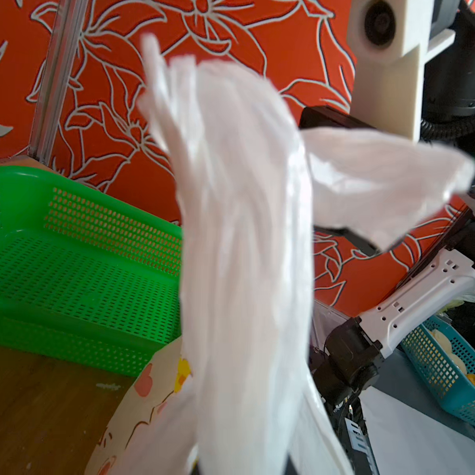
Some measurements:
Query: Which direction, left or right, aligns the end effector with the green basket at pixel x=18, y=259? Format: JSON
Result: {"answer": "left"}
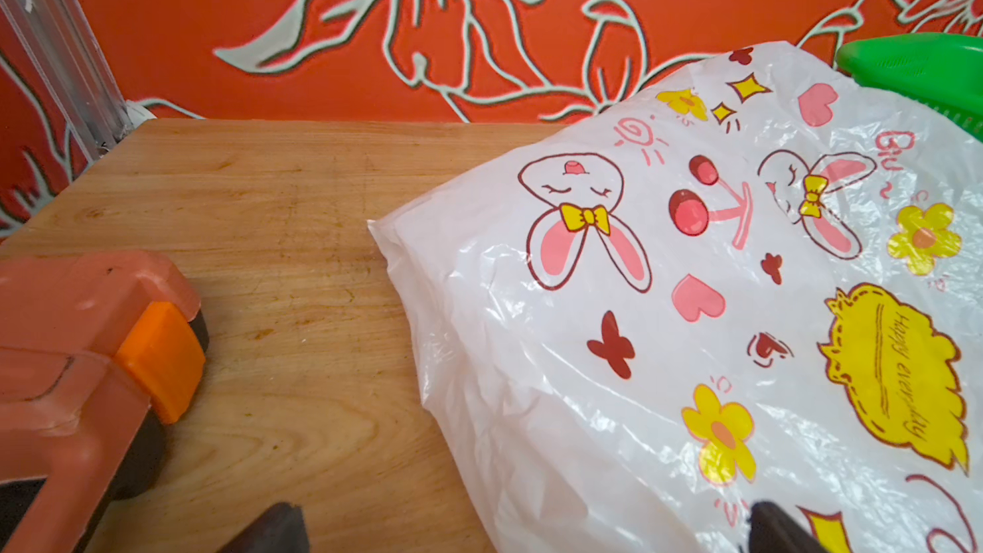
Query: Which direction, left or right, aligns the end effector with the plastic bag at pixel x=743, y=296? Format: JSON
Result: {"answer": "right"}
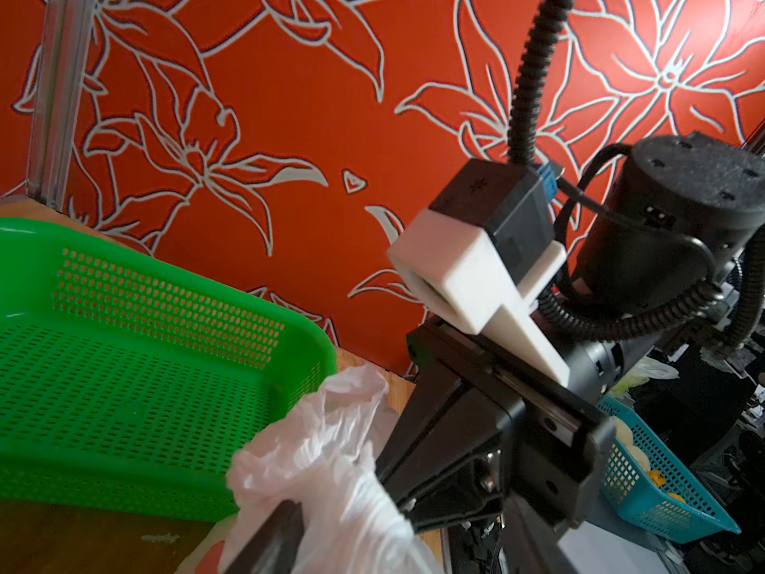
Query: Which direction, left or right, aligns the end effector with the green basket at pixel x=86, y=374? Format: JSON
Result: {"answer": "left"}
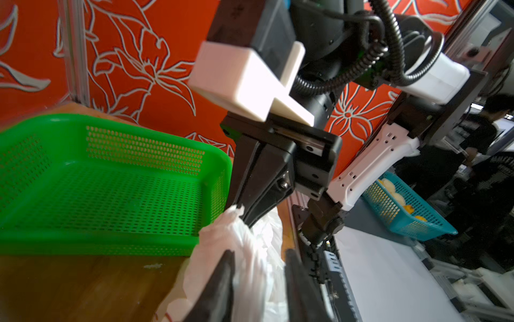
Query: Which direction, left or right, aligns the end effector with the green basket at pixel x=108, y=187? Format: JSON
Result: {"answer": "left"}
